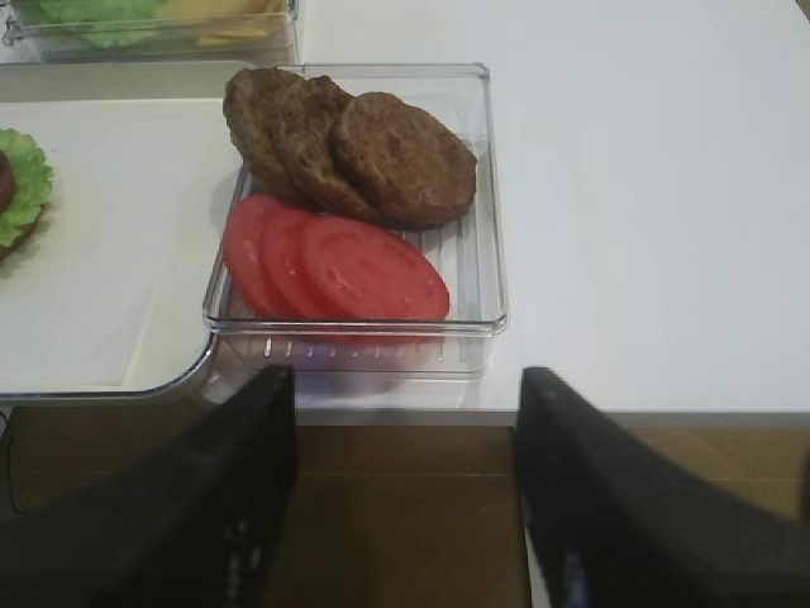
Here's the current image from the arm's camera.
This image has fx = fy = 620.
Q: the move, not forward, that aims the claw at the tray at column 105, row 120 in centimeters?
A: left by 20 cm / up by 2 cm
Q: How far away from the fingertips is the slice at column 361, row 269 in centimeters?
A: 19 cm
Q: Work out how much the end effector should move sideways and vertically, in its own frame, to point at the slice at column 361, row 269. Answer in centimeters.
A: left by 2 cm / down by 3 cm
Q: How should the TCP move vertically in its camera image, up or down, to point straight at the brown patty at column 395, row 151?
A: up
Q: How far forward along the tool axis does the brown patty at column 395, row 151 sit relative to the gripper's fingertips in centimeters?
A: 25 cm
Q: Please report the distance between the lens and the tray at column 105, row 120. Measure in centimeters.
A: 43 cm
